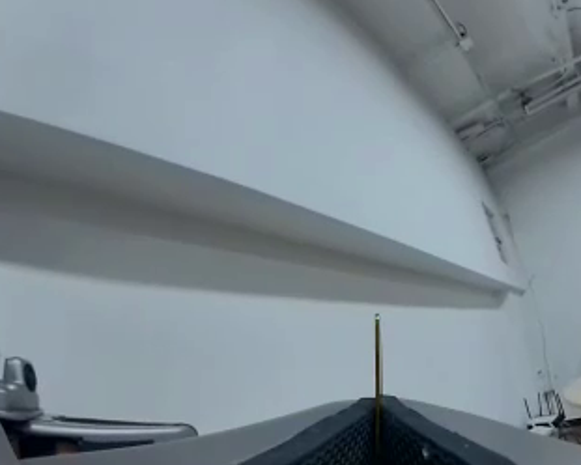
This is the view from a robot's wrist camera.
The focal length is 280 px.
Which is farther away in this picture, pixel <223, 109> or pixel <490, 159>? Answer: pixel <490, 159>
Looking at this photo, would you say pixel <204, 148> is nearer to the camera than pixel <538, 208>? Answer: yes
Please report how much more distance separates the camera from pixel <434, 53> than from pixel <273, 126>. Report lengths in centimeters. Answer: 105.1 cm
